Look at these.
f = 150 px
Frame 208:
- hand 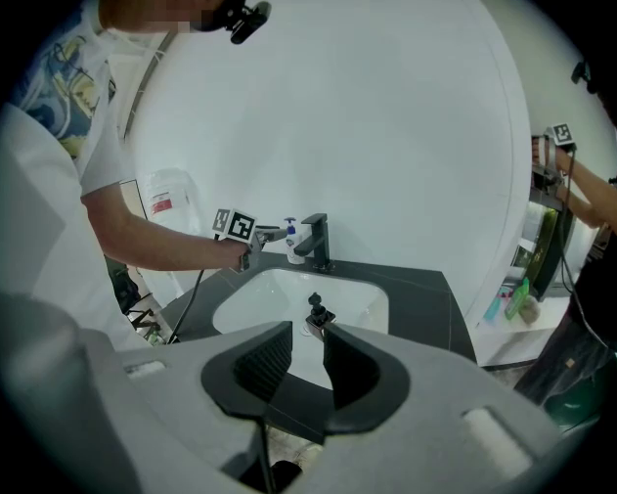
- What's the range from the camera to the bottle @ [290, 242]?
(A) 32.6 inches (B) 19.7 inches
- B
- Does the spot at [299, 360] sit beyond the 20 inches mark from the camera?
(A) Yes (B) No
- B
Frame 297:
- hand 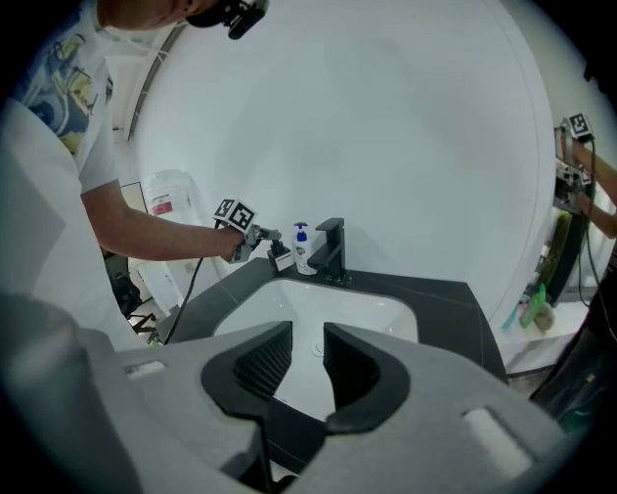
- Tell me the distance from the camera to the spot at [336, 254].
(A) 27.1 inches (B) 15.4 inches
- B
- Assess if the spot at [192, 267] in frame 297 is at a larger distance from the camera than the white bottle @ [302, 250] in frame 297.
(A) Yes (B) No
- A
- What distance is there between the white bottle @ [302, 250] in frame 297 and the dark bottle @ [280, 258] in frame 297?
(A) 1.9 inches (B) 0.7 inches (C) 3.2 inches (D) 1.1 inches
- C
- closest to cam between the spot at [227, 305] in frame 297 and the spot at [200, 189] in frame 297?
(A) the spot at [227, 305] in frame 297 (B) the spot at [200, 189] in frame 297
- A
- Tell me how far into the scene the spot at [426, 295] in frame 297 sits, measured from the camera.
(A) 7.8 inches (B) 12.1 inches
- B
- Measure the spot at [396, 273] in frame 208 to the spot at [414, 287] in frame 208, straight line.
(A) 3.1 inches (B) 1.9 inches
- A
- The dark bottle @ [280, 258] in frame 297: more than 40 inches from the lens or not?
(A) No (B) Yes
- A
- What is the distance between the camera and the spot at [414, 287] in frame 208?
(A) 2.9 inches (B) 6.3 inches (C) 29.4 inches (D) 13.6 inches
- D
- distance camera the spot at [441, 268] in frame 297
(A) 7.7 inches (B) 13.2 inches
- B
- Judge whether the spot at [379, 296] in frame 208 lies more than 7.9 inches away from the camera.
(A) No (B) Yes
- B
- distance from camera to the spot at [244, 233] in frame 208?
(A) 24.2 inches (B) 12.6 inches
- B
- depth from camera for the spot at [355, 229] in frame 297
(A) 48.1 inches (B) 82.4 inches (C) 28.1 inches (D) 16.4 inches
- D
